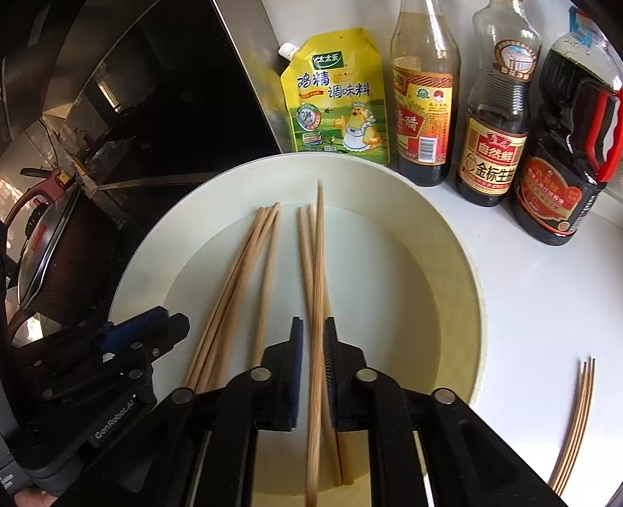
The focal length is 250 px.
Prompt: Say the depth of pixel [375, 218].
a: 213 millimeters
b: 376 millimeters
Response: a: 213 millimeters

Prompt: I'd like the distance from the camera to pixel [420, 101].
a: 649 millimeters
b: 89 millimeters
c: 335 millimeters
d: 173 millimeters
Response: d: 173 millimeters

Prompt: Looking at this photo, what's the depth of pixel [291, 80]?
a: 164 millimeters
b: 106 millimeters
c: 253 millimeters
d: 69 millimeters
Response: c: 253 millimeters

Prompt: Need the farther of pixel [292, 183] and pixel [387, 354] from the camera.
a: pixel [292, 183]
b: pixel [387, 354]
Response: a: pixel [292, 183]

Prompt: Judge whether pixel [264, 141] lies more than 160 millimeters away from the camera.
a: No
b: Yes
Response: b: Yes

